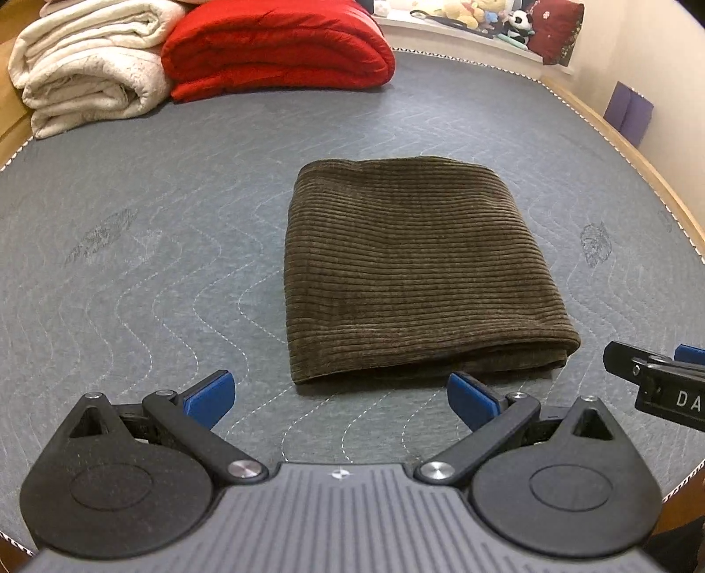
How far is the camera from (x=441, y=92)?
2.530 feet

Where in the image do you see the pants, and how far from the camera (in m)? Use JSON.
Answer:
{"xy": [419, 264], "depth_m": 0.281}

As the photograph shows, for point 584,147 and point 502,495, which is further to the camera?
point 584,147

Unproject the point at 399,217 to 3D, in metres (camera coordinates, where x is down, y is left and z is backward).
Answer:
(-0.073, -0.056, -0.310)

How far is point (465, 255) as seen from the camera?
0.288 m

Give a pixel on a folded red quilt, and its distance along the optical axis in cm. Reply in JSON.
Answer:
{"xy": [277, 48], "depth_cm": 60.4}

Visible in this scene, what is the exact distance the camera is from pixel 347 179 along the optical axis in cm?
32.7

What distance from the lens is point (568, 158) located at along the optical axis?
62.2 centimetres

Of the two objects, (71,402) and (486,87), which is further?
(486,87)

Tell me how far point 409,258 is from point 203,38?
0.739 meters

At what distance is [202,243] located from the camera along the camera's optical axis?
39.6 cm

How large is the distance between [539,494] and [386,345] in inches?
7.43

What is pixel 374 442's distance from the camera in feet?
0.821

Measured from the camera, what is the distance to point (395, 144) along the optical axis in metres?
0.563

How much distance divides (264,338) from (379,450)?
0.494 feet

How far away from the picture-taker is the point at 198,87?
0.667m

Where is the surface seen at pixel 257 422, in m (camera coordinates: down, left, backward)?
(0.111, 0.072, -0.258)

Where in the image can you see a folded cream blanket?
(88, 66)

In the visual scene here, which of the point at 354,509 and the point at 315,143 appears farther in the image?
the point at 315,143

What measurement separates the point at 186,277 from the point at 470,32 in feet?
4.665

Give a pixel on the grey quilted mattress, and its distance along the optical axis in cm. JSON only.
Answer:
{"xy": [131, 264], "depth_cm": 37.5}
